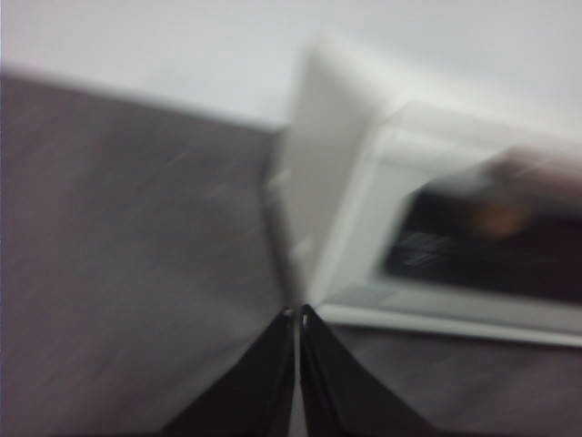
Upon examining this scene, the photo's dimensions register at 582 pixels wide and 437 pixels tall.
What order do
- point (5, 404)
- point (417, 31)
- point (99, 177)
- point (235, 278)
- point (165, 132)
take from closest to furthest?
point (5, 404), point (235, 278), point (99, 177), point (165, 132), point (417, 31)

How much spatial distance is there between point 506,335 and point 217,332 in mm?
265

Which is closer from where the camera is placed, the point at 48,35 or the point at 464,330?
the point at 464,330

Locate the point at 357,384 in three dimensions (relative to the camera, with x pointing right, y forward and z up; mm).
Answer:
(11, 78, -31)

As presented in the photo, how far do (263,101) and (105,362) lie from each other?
0.544 meters

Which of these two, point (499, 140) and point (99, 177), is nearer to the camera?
point (499, 140)

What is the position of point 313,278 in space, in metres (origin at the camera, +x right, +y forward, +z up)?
(0.012, 0.315, -0.045)

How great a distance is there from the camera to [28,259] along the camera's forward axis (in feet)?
1.045

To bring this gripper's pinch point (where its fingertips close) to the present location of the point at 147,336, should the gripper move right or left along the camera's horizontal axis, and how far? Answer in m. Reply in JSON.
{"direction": "left", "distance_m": 0.106}

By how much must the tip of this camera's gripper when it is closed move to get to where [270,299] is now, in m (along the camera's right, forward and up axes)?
(-0.025, 0.235, -0.040)

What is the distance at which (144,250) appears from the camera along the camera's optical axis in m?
0.365

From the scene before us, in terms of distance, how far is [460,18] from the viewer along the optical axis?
0.643 m

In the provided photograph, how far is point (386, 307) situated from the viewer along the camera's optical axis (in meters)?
0.332

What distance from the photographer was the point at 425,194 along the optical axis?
10.53 inches

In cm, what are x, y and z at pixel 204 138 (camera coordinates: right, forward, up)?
(-13.6, 59.8, 11.6)

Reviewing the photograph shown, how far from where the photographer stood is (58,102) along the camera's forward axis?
563 mm

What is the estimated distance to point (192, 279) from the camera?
352 mm

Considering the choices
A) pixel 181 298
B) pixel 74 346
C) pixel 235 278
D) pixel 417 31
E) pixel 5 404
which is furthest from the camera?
pixel 417 31

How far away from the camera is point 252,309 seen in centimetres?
34.1

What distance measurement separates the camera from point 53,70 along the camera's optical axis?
64.2 centimetres

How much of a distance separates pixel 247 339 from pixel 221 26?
1.688 feet

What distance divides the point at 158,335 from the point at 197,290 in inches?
2.20

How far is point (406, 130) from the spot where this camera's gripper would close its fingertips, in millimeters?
153

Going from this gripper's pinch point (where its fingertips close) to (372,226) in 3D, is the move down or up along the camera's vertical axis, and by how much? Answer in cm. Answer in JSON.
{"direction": "up", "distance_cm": 2.5}

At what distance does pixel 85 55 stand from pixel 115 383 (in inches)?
22.10

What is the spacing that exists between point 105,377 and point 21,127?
0.360 metres

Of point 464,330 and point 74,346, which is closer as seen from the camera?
point 74,346
